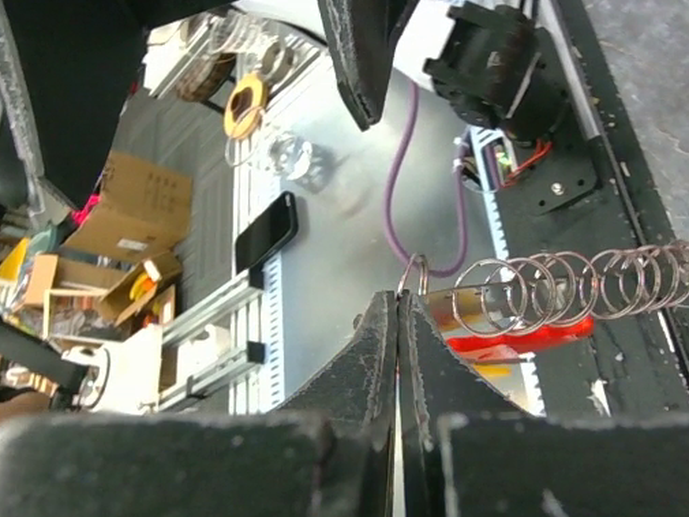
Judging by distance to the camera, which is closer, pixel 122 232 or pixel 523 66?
pixel 523 66

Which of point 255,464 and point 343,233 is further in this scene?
point 343,233

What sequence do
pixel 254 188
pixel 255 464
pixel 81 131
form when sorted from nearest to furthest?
pixel 255 464, pixel 81 131, pixel 254 188

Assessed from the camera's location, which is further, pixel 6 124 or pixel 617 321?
pixel 6 124

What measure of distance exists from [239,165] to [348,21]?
93.0cm

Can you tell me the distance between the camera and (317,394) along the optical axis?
84 mm

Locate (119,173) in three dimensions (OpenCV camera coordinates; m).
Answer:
(-1.103, -0.423, 3.016)

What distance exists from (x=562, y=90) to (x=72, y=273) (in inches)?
122.08

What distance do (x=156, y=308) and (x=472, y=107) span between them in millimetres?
2723

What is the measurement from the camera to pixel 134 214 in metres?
2.97

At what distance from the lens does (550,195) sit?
511 millimetres

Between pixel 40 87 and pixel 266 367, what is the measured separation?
672mm

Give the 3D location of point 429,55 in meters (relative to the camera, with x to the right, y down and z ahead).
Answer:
(0.068, -0.163, 0.459)

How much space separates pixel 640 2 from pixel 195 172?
298.2 cm

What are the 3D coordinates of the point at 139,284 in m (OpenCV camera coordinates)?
(-0.996, 0.124, 3.020)

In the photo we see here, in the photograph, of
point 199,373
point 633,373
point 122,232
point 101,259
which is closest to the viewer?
point 633,373

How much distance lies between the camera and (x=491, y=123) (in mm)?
475

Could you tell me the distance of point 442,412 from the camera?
0.08 metres

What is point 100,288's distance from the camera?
3153mm

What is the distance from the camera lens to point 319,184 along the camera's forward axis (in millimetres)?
812

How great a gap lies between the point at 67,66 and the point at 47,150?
2.7cm

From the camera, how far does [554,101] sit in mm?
512

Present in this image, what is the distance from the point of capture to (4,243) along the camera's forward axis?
4945 mm
